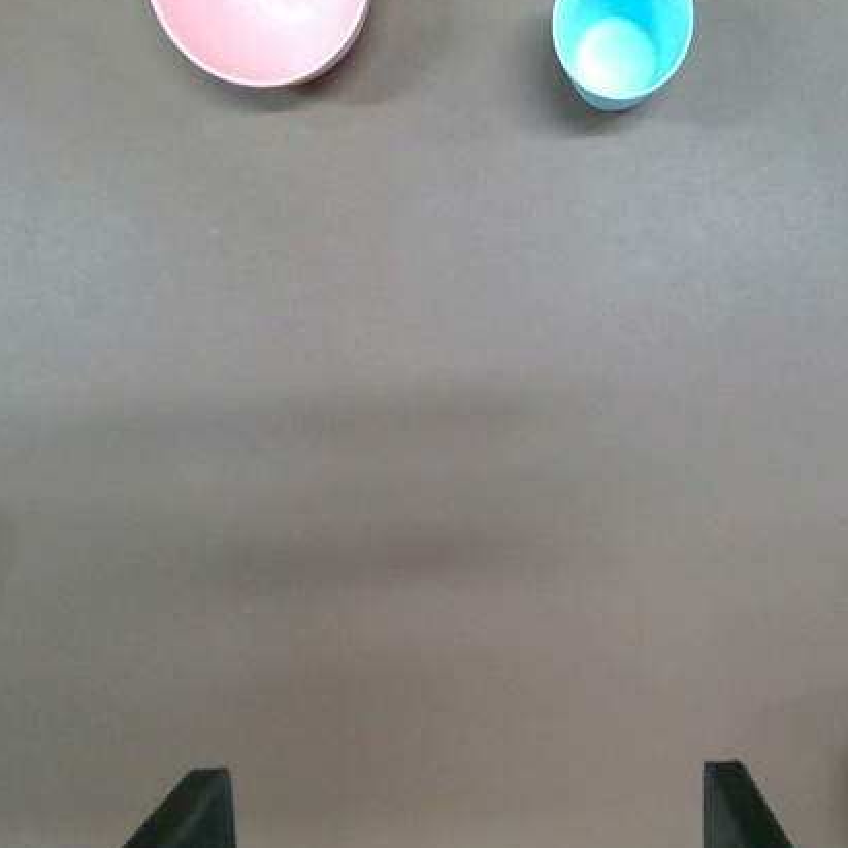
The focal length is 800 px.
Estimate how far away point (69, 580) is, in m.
0.612
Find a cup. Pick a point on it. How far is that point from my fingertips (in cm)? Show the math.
Where the fingertips would meet: at (472, 774), depth ≈ 16.4 cm
Cup: at (624, 38), depth ≈ 50.0 cm
Forward = object depth − fingertip depth = 50.0 − 16.4 = 33.6 cm
Right of the fingertips ≈ 7.3 cm
Down from the fingertips ≈ -34.1 cm
Total distance = √(forward² + right² + down²) = √(33.6² + 7.3² + (-34.1)²) = 48.4 cm
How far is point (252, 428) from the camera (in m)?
0.575
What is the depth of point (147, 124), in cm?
53.0
